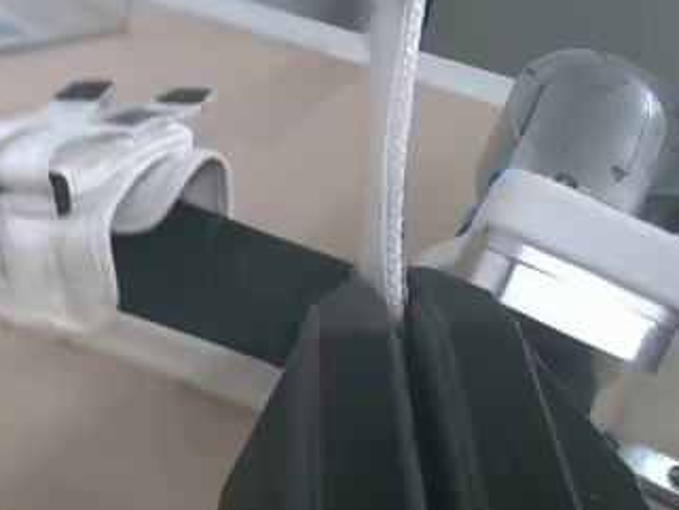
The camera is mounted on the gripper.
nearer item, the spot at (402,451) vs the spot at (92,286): The spot at (402,451)
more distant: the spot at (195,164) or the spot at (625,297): The spot at (195,164)
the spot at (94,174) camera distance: 0.301 m
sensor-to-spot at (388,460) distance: 0.063 m
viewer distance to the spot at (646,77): 0.268 m
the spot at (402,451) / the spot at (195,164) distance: 0.288 m
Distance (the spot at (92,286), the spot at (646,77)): 0.201 m
